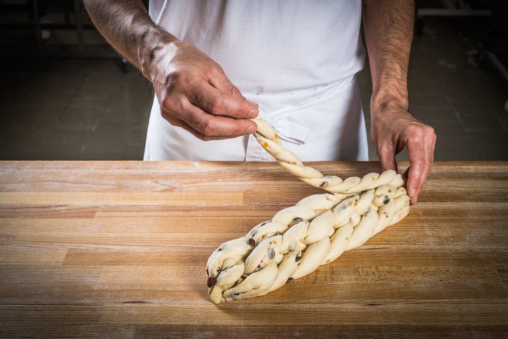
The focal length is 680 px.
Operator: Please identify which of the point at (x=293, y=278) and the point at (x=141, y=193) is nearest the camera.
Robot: The point at (x=293, y=278).
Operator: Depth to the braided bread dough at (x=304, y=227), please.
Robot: Around 0.851 m.
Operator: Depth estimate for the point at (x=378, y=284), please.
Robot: Around 0.839 m.
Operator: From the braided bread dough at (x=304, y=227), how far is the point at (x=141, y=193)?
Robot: Around 0.255 m.
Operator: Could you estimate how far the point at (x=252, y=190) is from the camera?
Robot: Around 0.978 m.
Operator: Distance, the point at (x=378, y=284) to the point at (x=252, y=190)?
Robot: Around 0.237 m.
